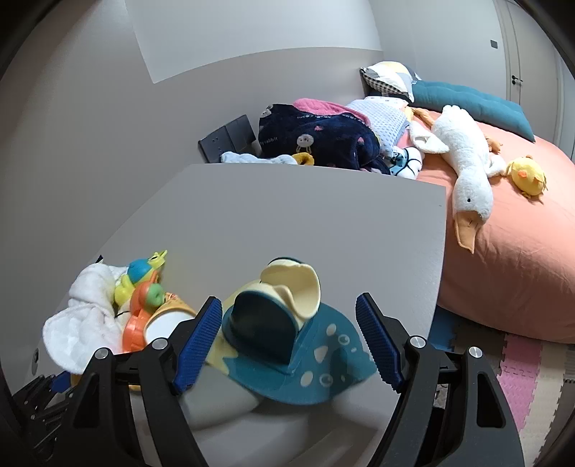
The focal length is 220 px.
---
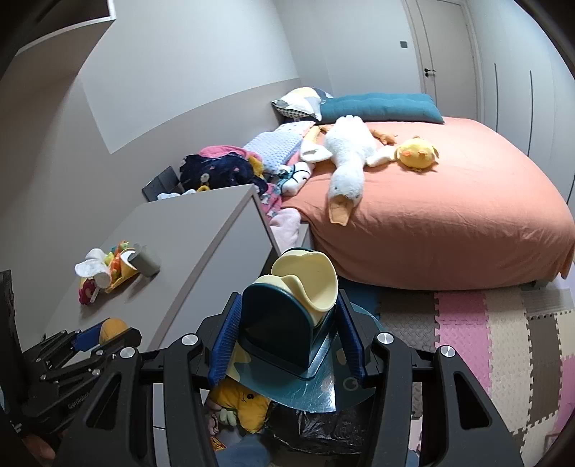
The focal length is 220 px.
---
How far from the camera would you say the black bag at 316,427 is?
Around 594 mm
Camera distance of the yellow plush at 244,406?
Around 655 mm
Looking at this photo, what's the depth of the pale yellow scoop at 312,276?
Around 100 mm
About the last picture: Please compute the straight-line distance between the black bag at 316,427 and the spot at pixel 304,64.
Around 3265 mm
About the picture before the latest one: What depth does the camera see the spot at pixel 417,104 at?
Around 1152 mm
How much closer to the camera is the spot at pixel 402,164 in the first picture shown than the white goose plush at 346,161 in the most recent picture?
254 mm
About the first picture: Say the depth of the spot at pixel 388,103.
Around 1038 mm
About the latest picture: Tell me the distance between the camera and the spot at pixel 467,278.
Around 736 mm
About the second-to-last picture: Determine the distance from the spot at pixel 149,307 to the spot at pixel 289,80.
Around 809 mm
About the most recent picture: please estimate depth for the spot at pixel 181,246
Around 360 mm
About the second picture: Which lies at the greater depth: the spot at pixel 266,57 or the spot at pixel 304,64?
The spot at pixel 304,64
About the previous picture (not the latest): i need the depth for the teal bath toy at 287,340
Around 98 mm
